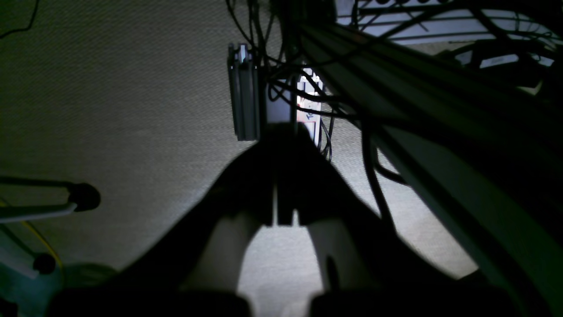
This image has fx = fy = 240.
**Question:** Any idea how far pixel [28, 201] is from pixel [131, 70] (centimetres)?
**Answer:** 56.2 cm.

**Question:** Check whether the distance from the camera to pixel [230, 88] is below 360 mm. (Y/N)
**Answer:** N.

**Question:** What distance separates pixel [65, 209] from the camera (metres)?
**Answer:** 0.663 m.

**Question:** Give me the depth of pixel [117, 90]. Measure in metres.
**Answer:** 0.565 m.

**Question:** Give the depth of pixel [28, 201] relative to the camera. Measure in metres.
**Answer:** 0.708 m.

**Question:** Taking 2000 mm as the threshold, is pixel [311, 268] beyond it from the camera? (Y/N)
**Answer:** N.

